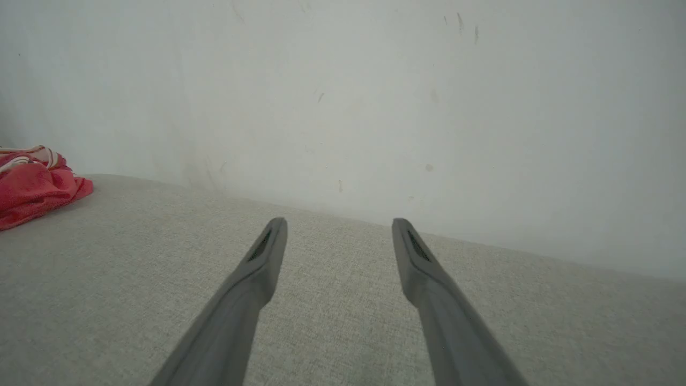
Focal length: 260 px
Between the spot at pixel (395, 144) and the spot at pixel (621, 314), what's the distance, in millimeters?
Roughly 266 mm.
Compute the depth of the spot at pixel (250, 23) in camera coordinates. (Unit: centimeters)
Roughly 35.2 cm.
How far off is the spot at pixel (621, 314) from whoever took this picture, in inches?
Roughly 7.8 in.
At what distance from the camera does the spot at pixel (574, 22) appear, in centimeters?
Roughly 23.6 cm.
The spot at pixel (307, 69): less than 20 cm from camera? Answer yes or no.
No.
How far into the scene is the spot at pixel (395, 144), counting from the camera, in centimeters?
Roughly 34.9 cm.
